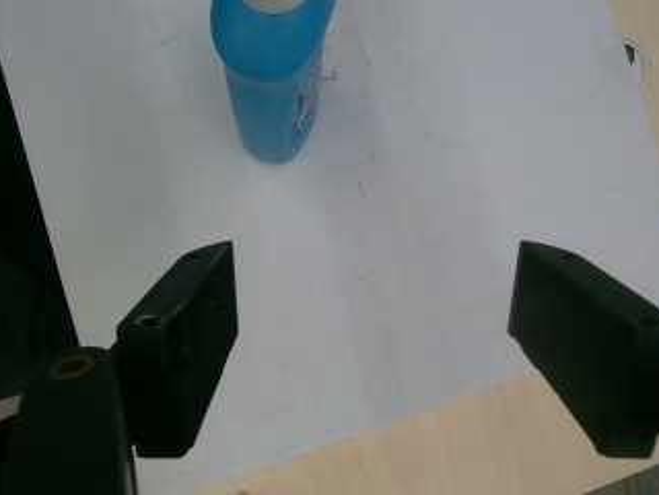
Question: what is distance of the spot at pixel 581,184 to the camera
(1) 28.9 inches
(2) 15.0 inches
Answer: (2)

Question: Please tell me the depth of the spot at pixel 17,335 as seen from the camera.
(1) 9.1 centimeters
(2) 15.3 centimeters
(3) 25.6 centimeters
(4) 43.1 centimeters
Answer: (4)

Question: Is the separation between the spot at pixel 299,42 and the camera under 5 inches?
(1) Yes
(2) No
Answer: (2)

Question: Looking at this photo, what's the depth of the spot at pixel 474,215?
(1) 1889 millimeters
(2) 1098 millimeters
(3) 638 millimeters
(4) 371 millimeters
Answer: (4)

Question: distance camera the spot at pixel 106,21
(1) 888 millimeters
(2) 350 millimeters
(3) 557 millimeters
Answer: (2)

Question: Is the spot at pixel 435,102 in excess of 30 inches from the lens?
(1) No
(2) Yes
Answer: (1)

